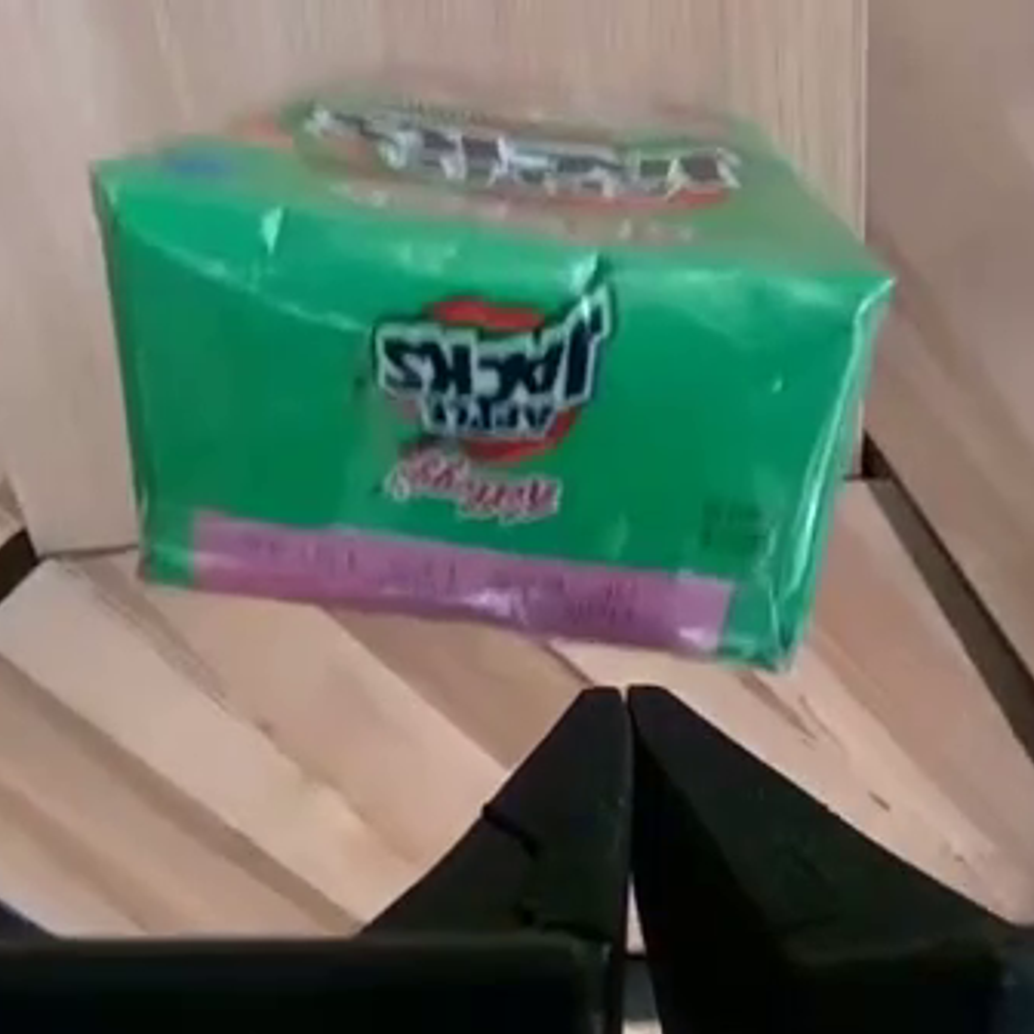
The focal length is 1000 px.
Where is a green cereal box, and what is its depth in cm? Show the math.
Pixel: (496, 321)
Edge pixels: (115, 304), (856, 405)
Size in pixels = √((856 - 115)² + (405 - 304)²) = 748 px
Real size ≈ 6.5 cm
Distance from the camera = focal length × real size / size in pixels = 1000 × 6.5 / 748 = 8.7 cm
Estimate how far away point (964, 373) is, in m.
0.260
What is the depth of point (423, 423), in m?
0.089
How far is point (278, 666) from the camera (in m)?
0.311
